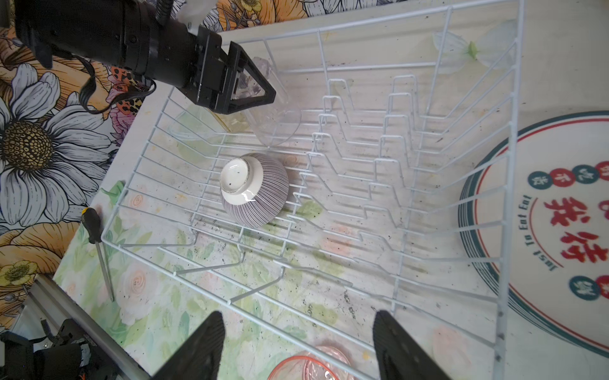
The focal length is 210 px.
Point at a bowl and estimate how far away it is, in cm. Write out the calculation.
Location: (254, 184)
Opposite edges: (251, 153), (258, 226)
Size in the image = √((258 - 251)² + (226 - 153)²) = 73 px
Physical size ≈ 10.0 cm
Depth = focal length × physical size / size in the image = 210 × 10.0 / 73 = 28.8 cm
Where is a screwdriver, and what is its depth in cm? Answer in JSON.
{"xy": [92, 222], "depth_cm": 49.6}
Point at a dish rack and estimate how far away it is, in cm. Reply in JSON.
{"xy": [400, 127], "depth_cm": 31.5}
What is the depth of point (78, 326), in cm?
42.6
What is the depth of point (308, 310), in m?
0.287
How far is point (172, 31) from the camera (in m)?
0.202
